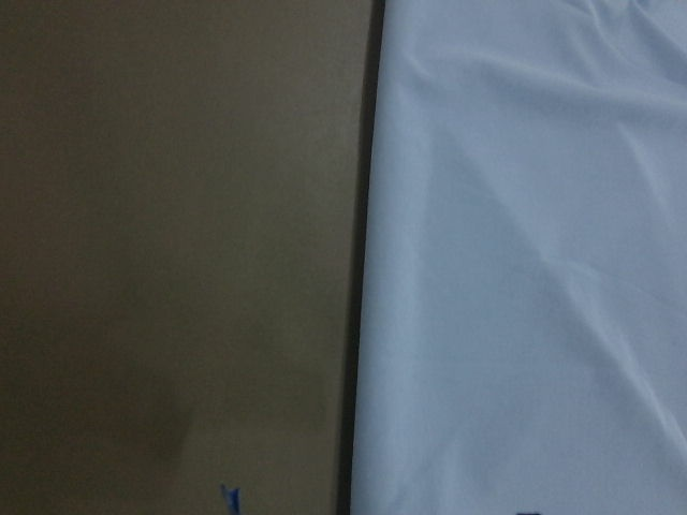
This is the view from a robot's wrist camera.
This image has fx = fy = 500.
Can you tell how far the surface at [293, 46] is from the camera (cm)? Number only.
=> 22
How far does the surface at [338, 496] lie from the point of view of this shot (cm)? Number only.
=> 20
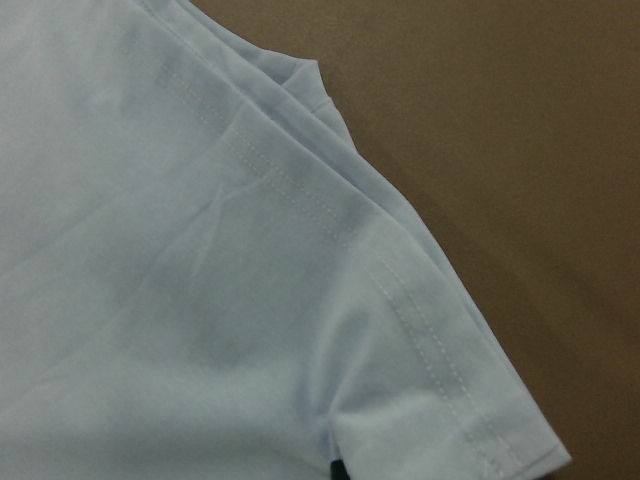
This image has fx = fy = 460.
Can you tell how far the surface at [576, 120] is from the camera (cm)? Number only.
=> 17
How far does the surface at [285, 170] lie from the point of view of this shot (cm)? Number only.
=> 19
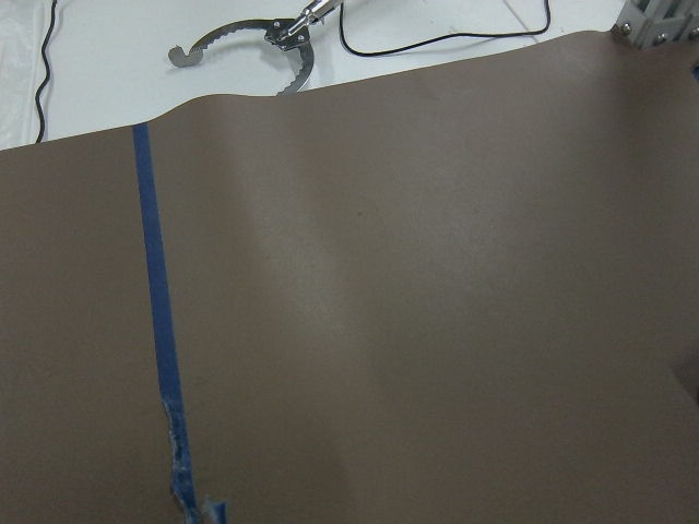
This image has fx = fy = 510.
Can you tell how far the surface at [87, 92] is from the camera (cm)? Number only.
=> 52
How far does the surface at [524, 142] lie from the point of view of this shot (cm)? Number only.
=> 34
